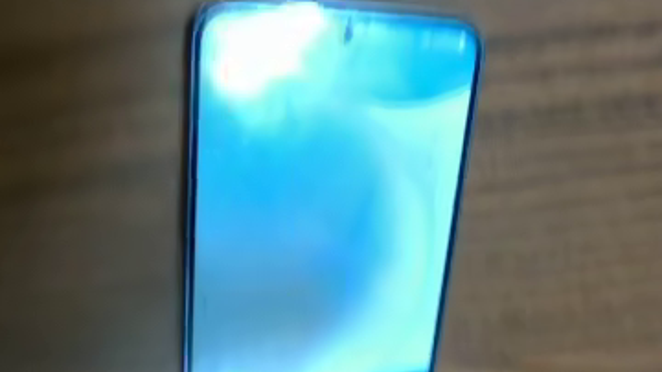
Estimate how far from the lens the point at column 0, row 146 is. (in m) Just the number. 0.141
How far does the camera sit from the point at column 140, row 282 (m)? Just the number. 0.159
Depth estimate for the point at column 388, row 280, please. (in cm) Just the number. 17.0
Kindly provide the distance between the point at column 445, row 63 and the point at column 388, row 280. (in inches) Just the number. 2.4
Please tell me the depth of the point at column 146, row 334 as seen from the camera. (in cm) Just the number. 16.3
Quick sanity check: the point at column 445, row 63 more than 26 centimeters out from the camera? nope
